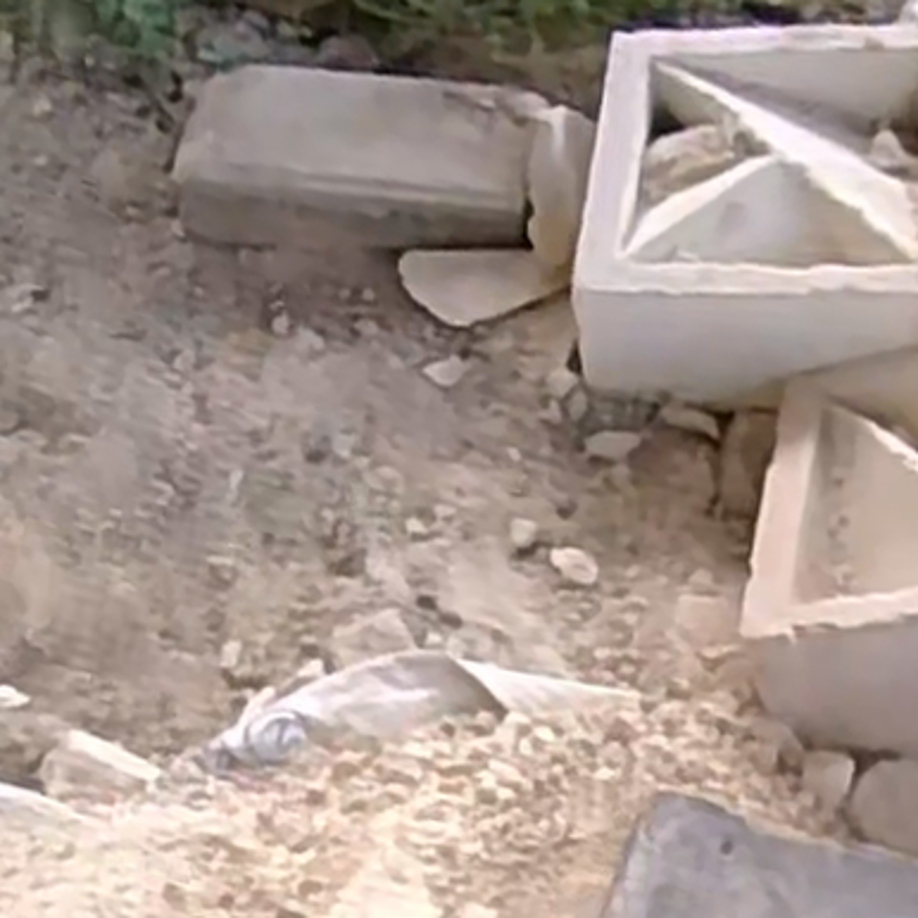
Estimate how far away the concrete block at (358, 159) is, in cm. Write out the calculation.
Opposite edges: (174, 154), (529, 182)
Real size ≈ 21.3 cm
Size in the image = √((529 - 174)² + (182 - 154)²) = 356 px
Focal length ≈ 1720 px
Distance = focal length · real size / size in the image = 1720 · 21.3 / 356 = 102.9 cm
